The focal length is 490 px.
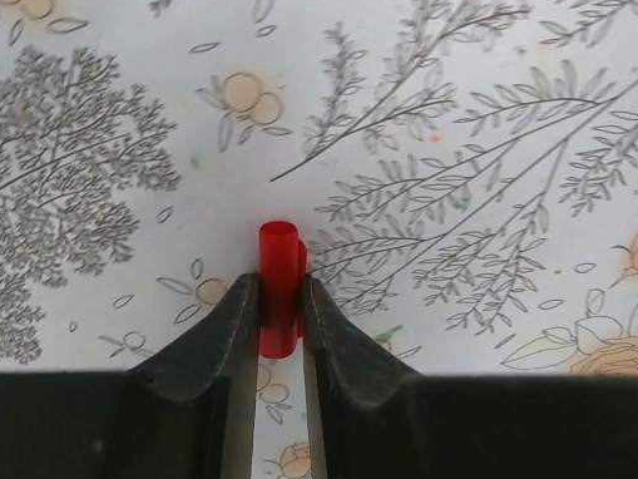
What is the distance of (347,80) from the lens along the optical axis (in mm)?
126

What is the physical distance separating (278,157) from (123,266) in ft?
0.188

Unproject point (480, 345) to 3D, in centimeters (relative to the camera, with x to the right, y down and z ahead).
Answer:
(5.4, 3.5, 16.9)

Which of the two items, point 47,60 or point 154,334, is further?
point 154,334

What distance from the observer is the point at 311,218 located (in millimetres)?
142

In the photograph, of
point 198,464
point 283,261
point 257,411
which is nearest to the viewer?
point 198,464

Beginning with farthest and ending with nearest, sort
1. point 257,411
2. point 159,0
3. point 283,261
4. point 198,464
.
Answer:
point 257,411 → point 283,261 → point 159,0 → point 198,464

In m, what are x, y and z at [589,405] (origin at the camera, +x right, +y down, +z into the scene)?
(0.018, 0.011, 0.034)

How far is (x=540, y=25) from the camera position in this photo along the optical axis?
125mm

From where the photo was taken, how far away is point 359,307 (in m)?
0.158

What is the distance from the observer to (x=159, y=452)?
4.1 centimetres

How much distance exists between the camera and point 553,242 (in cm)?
15.4

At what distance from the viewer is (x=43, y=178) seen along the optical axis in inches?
5.07

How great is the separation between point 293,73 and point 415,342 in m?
0.095

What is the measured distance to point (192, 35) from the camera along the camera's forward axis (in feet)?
0.384

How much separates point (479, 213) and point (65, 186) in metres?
0.118

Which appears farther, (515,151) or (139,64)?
(515,151)

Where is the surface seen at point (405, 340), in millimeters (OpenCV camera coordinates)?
(28, 33, 165)

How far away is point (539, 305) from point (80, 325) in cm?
14.7

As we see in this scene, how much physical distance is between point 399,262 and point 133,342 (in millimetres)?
88

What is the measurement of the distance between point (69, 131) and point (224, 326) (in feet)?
0.227

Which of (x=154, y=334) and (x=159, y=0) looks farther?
(x=154, y=334)

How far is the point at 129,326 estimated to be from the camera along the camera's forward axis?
6.01 inches
